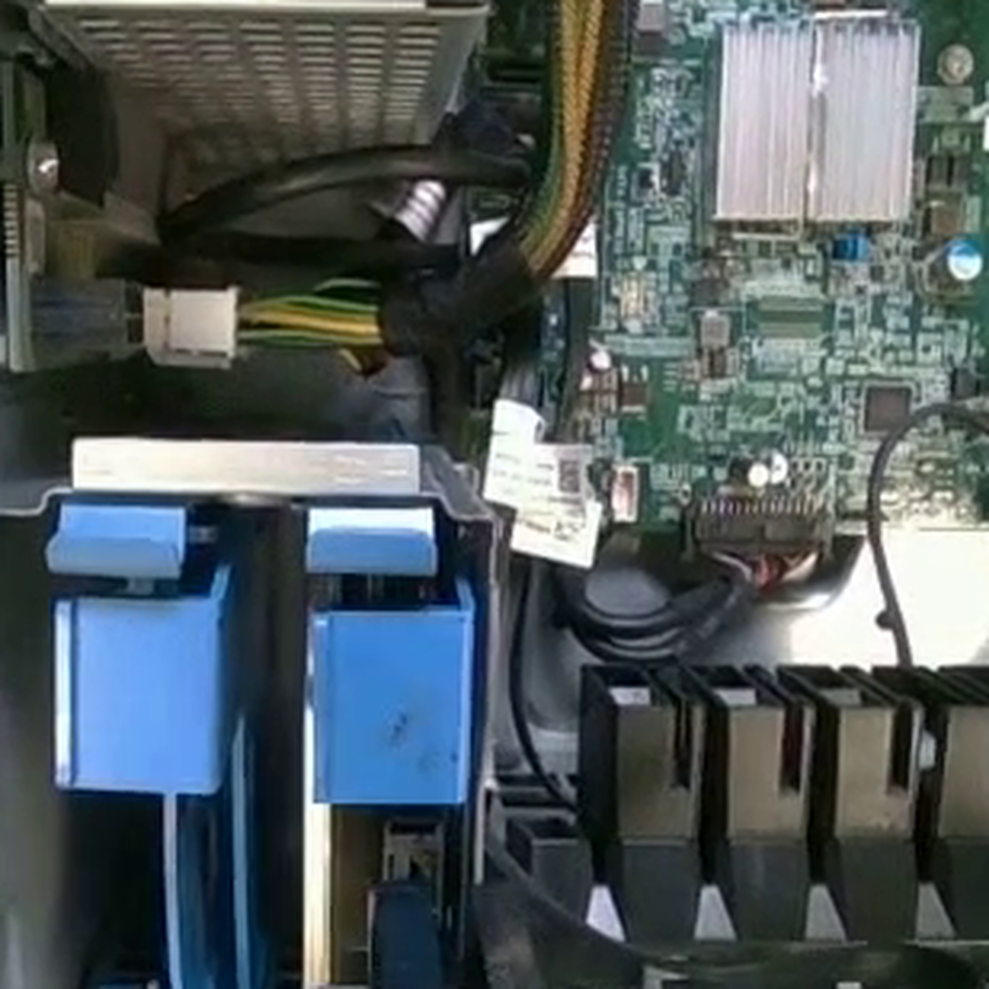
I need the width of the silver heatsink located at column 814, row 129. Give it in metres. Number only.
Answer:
0.044
